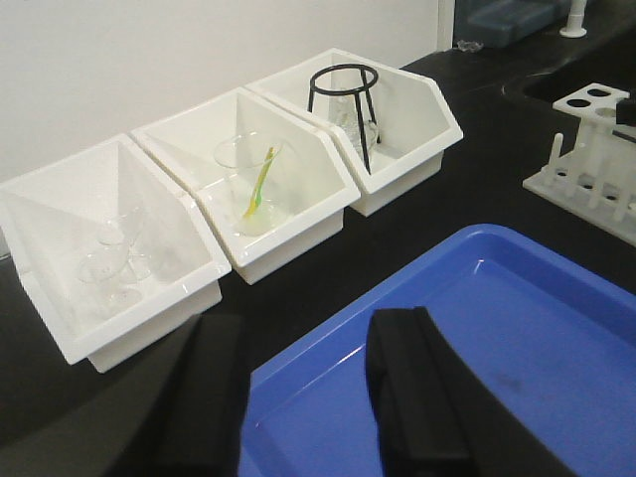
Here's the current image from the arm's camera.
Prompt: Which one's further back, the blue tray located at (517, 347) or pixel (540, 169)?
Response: pixel (540, 169)

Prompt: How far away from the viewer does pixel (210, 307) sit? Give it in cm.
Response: 50.2 centimeters

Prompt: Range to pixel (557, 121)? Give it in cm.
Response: 68.8 centimeters

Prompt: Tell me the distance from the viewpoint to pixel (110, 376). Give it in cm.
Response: 45.6 centimeters

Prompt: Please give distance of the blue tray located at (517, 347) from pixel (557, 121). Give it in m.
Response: 0.399 meters

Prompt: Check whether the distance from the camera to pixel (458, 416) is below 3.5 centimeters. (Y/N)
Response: N

